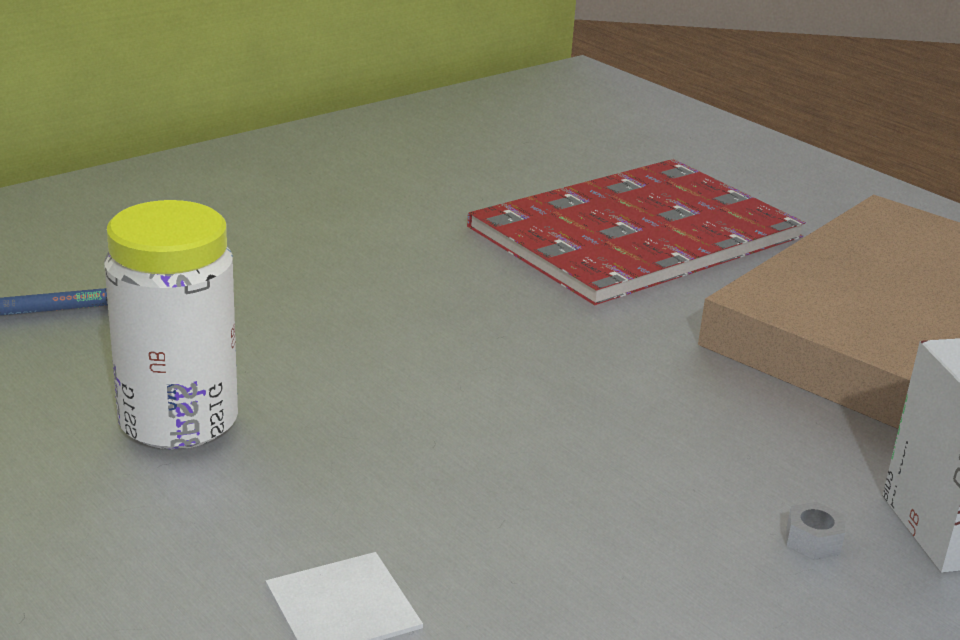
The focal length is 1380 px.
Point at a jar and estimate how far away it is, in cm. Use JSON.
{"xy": [172, 323], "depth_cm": 67.1}
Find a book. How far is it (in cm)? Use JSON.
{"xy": [634, 229], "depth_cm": 95.4}
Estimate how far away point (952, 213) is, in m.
1.039
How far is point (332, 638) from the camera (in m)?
0.592
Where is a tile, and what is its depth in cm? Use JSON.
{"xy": [344, 601], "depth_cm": 61.3}
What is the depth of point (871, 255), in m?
0.888
